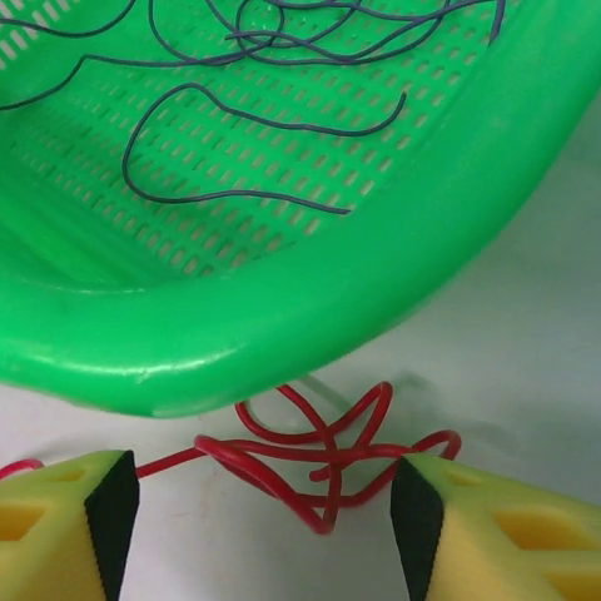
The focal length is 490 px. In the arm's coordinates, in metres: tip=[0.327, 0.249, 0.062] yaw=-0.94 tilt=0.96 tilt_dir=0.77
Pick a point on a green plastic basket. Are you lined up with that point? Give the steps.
Green plastic basket: at (11, 256)
Spot straight below the gripper: (265, 476)
Offset right in the image ≈ -0.032 m
Offset up in the image ≈ 0.027 m
Image right, in the arm's axes = (cos(yaw), sin(yaw)) = (cos(-0.94), sin(-0.94)) = (0.590, -0.808)
Image up, in the arm's axes = (-sin(yaw), cos(yaw)) = (0.808, 0.590)
Move = offset right * image right + offset up * image up = -0.032 * (0.590, -0.808) + 0.027 * (0.808, 0.590) = (0.003, 0.042) m
Goal = tip + move = (0.327, 0.249) + (0.003, 0.042) = (0.330, 0.291) m
Length of the move = sqrt(0.003^2 + 0.042^2) = 0.042 m
Lined up (within 0.02 m)? 0.042 >= 0.02, so no
